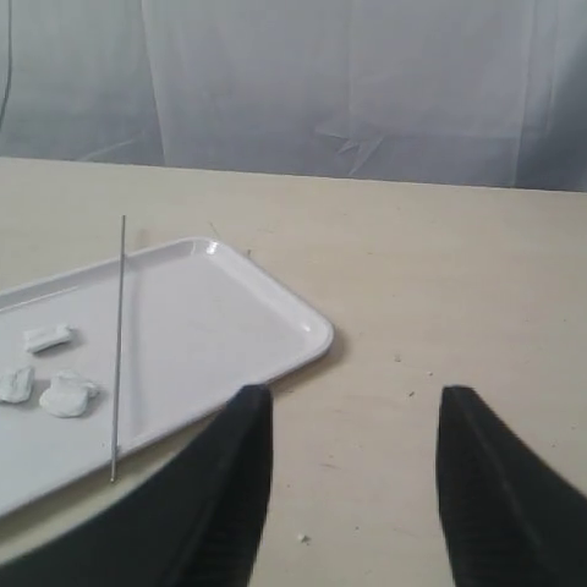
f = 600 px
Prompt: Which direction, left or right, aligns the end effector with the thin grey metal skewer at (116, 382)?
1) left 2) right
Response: 1) left

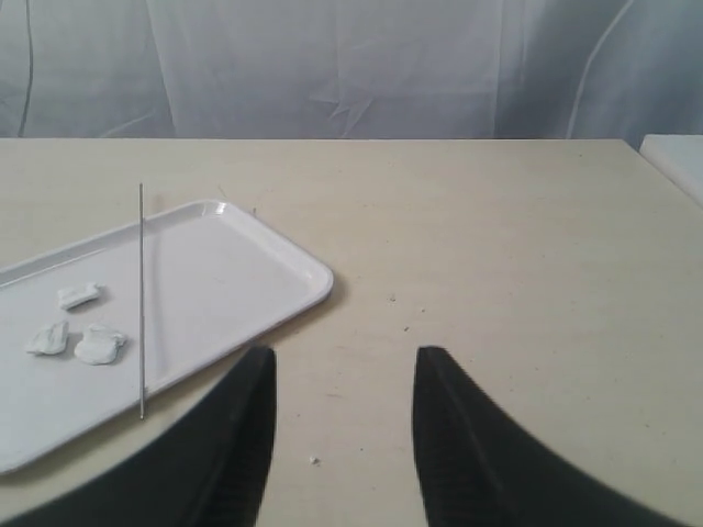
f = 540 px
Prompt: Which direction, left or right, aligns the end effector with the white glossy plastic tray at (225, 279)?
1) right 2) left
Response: 2) left

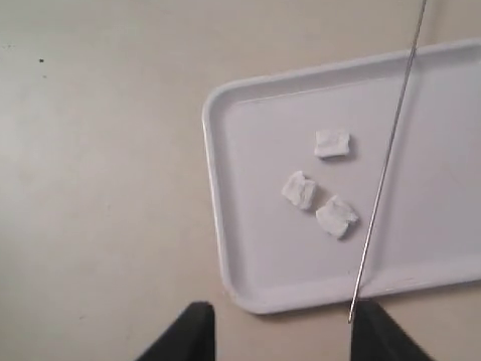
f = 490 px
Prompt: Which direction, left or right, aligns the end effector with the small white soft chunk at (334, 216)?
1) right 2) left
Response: 1) right

